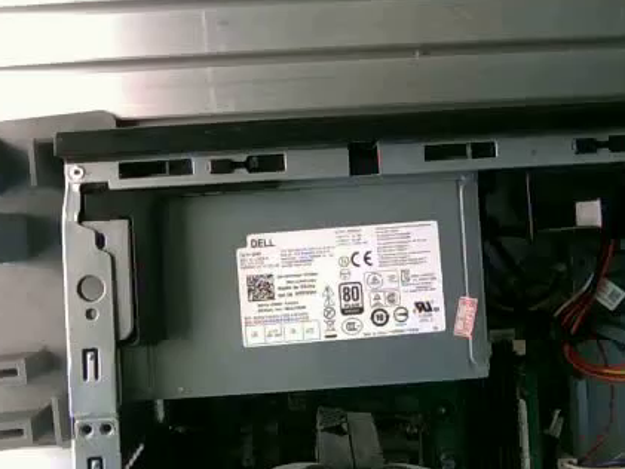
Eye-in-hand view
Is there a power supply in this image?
Yes.
